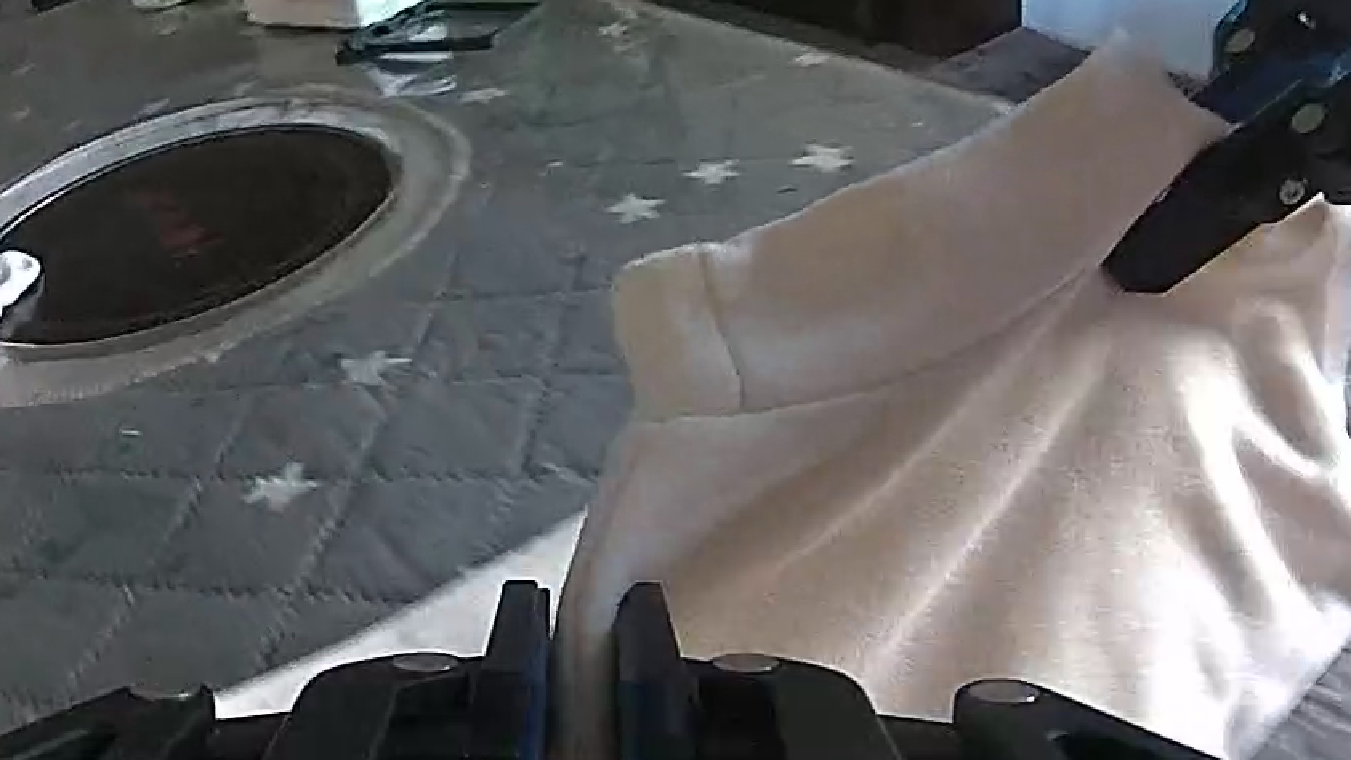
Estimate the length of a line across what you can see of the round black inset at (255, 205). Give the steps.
Actual size: about 18.7 cm
Opposite edges: (42, 277), (392, 160)
Size in pixels = sqrt((392 - 42)^2 + (277 - 160)^2) = 369 px
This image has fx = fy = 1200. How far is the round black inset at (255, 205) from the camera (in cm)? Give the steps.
Depth = focal length * actual size / size in pixels = 1200 * 18.7 / 369 = 60.8 cm
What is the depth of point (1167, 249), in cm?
20.5
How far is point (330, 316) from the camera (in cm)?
47.0
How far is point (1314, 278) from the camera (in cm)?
21.4
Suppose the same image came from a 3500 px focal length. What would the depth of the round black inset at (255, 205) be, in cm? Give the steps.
Depth = focal length * actual size / size in pixels = 3500 * 18.7 / 369 = 177.4 cm
